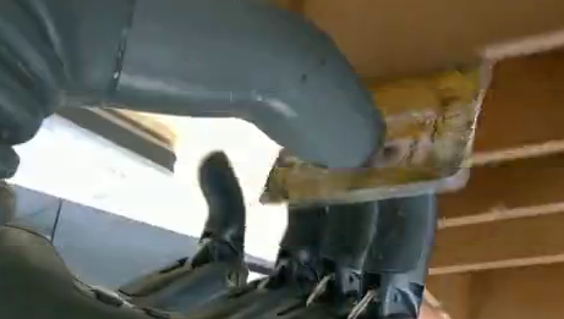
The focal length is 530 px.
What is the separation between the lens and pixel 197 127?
0.357 metres

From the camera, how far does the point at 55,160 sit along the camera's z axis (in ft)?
1.163

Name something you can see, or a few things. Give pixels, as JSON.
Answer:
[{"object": "yellow card", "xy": [422, 138]}]

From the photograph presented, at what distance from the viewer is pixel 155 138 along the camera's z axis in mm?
371

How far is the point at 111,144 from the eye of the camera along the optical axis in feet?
1.116

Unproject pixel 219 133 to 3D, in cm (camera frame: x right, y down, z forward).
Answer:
(-3.9, -1.6, 36.0)

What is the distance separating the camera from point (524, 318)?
219mm

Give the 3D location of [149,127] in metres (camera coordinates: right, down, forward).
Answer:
(-0.083, -0.020, 0.365)

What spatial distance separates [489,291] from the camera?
9.28 inches

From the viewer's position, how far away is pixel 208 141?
0.371m

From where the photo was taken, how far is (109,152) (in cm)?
34.1
